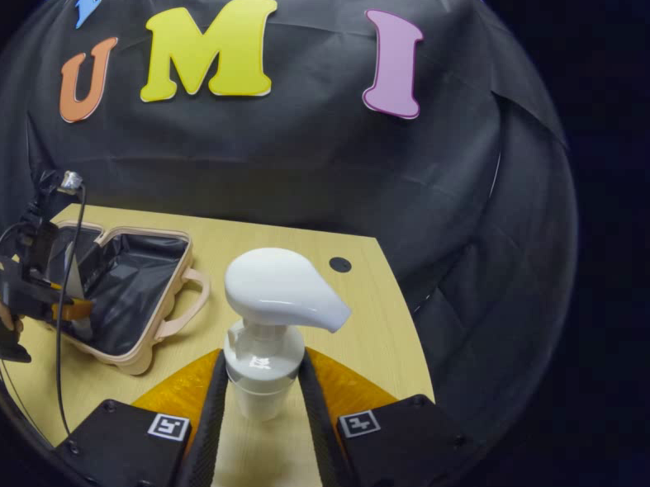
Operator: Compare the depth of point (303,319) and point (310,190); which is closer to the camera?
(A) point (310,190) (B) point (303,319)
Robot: B
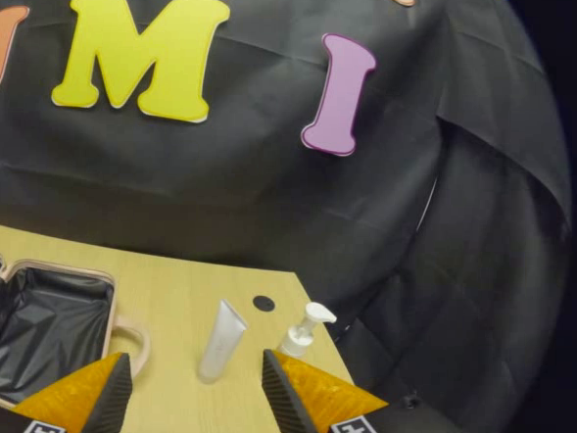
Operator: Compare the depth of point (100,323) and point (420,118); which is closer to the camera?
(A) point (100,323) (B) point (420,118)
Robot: A
